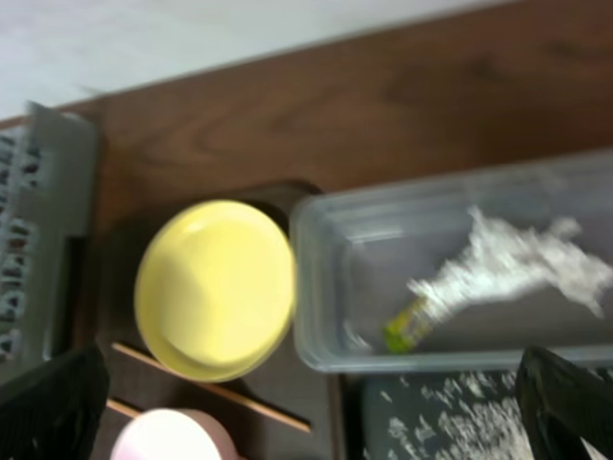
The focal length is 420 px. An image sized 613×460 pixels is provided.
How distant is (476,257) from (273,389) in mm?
226

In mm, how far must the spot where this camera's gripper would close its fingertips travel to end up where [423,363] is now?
253

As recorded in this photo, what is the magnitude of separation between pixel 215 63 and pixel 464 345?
44.0cm

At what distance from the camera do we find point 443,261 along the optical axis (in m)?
0.383

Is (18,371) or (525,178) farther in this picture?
(18,371)

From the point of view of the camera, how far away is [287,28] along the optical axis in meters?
0.477

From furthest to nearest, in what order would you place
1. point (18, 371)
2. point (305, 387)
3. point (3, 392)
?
point (18, 371) > point (305, 387) > point (3, 392)

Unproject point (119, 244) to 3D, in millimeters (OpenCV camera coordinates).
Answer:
(-230, 18, 507)

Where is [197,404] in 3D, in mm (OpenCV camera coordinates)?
(-111, 178, 421)

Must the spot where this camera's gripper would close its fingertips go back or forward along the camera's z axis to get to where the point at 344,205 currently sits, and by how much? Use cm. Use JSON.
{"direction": "forward", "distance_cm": 24.3}

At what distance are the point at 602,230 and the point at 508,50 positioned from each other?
20.6 centimetres

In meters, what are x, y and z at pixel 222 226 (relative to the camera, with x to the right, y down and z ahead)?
(-0.093, -0.004, 0.459)

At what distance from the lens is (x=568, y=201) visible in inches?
13.95

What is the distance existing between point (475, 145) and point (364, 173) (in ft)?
0.370

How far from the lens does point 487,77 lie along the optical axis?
0.425m

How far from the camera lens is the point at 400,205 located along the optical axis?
0.351 meters

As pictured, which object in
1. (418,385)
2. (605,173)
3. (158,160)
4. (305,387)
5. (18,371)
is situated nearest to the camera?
(605,173)

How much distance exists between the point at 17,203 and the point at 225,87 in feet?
0.899

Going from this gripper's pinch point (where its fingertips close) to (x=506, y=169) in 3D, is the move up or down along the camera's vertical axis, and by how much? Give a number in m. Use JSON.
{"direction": "up", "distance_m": 0.080}

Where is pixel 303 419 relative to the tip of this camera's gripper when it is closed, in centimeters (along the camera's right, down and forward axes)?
(-0.3, 14.3, 29.2)

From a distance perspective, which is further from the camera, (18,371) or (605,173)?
(18,371)

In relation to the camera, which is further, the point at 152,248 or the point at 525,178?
the point at 152,248

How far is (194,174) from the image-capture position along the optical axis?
50.4cm

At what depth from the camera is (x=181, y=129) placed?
0.529 meters

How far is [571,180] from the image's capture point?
0.325 m

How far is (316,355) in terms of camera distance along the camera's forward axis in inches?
11.99

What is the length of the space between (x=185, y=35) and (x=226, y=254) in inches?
10.35
